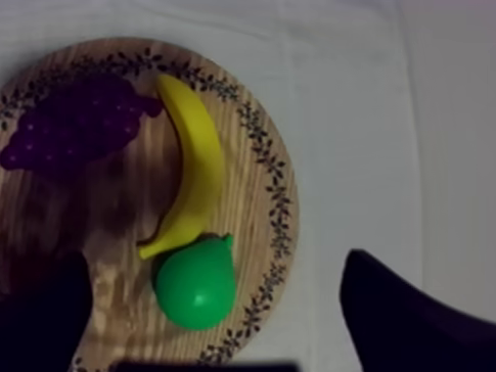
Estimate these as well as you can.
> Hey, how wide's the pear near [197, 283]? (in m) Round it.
I'd put it at 0.06 m.
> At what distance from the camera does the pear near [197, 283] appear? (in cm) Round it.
Looks like 29 cm.
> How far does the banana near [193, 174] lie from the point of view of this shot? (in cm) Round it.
About 31 cm.
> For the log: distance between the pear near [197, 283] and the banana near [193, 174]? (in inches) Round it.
Somewhere around 3 in.
